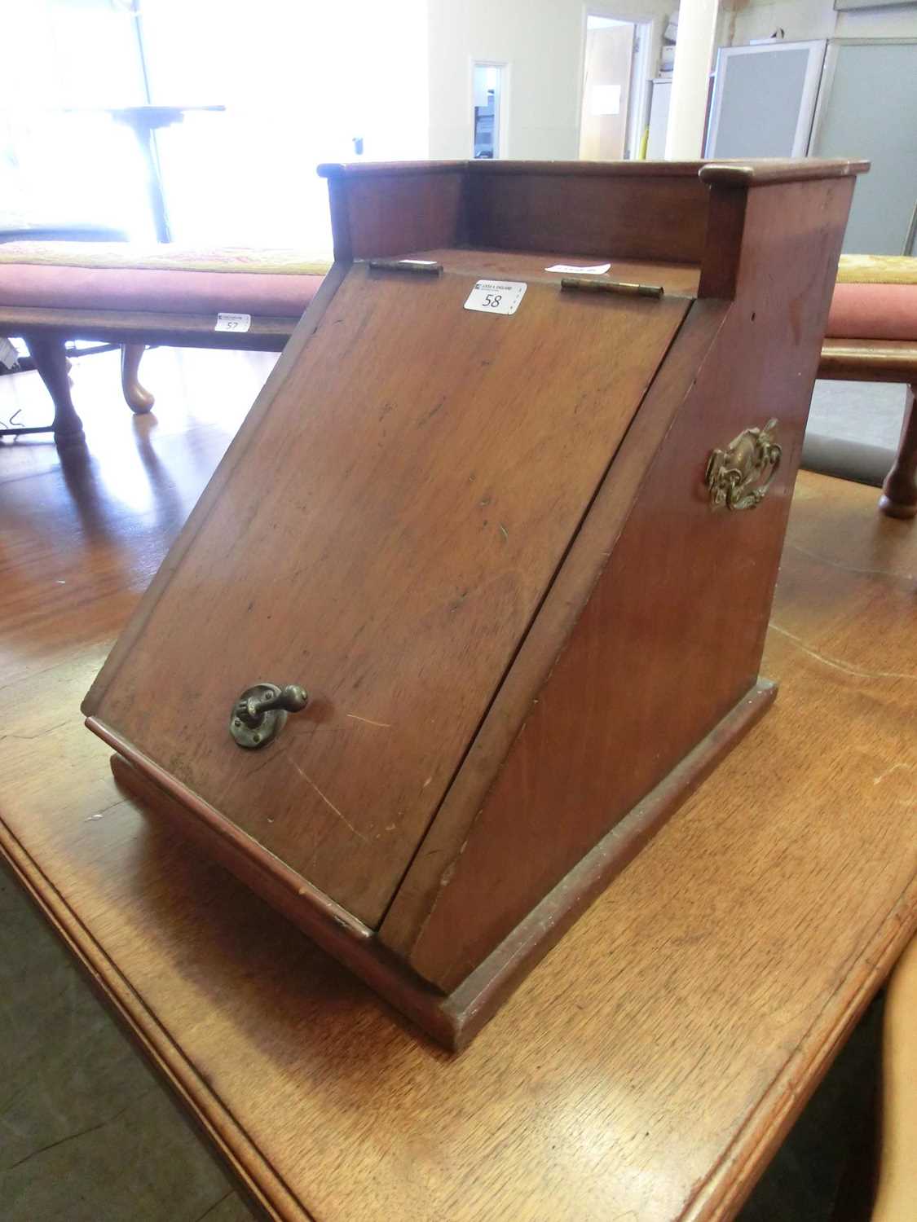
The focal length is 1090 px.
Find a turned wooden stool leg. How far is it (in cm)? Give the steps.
Location: (56, 384)
Endpoints: (41, 335), (72, 440)
Size in the image = sqrt((72 - 41)^2 + (440 - 335)^2) = 109 px
Real size: about 17.1 cm
Depth = focal length * real size / size in the image = 1090 * 17.1 / 109 = 171.0 cm
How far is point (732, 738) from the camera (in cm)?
97.4
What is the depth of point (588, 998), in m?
0.79
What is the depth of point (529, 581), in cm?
74.3
